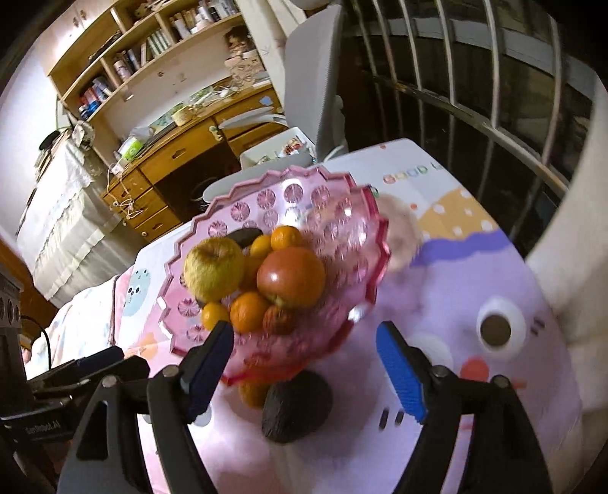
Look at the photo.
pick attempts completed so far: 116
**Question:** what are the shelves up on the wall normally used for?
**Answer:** storing books and small items

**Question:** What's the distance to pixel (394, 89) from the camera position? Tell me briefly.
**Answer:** From the lens, pixel (394, 89) is about 48.8 cm away.

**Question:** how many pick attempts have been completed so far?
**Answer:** 116 pick attempts have been completed so far.

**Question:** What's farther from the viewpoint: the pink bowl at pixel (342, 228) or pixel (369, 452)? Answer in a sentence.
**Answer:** In terms of distance to the camera, between the pink bowl at pixel (342, 228) and pixel (369, 452) the larger belongs to the pink bowl at pixel (342, 228).

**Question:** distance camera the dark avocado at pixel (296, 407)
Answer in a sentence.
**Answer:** The distance from the camera to the dark avocado at pixel (296, 407) is 15.5 cm.

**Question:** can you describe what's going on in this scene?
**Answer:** a gripper is reaching toward a scalloped pink dish of fruit on a table with a colorful cartoon cover. behind it there's a grey office chair and a wooden desk with bookshelves above it. a window with metal bars is on the right.

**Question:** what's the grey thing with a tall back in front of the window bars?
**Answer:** an office chair

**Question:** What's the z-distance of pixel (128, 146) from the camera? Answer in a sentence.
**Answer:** From where the picture was taken, pixel (128, 146) is about 94.4 cm away.

